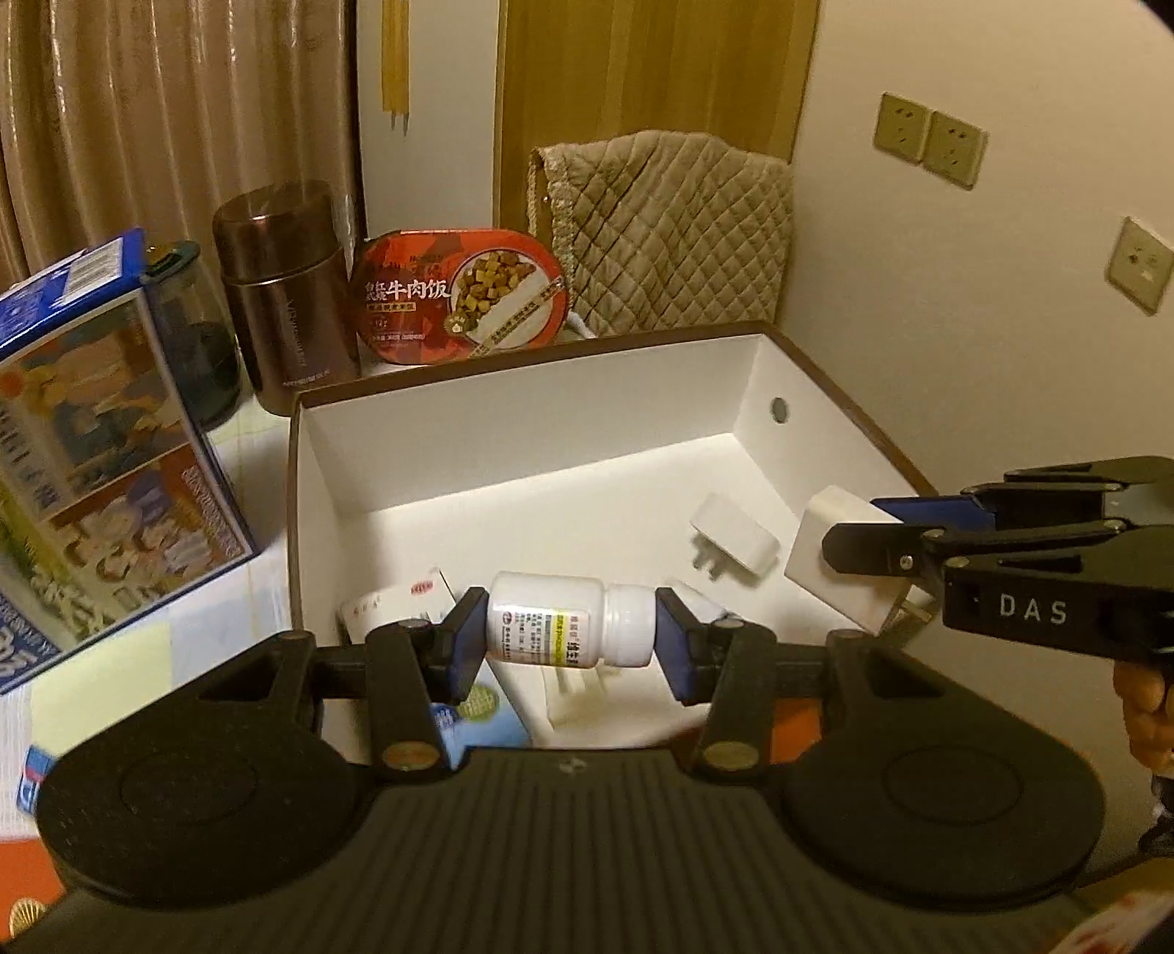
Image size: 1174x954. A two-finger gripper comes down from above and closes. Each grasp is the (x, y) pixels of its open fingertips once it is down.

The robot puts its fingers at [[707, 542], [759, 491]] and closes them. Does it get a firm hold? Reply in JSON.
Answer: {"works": false, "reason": "finger_hits_object"}

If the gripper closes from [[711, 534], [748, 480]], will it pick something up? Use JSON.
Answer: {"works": false, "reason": "finger_hits_object"}

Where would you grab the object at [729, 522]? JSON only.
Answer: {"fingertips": [[694, 506], [752, 605]]}

